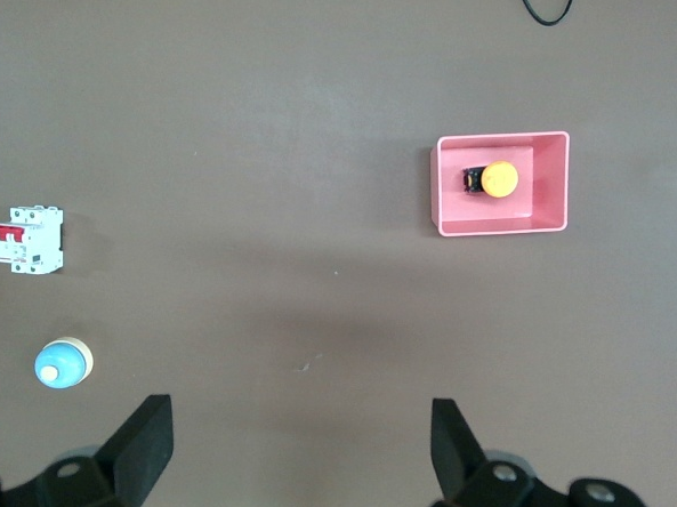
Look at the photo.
1. Tell me how far it is between the button at pixel <499, 180> and the box at pixel <548, 216>. [mm] No need to be exact.
99mm
2. Give me the range from the camera to the box at pixel <548, 216>. [mm] No need to be exact.
526mm
3. Tell me how far into the scene pixel <273, 417> sits, measured from the camera. [mm] No need to be exact.
601mm
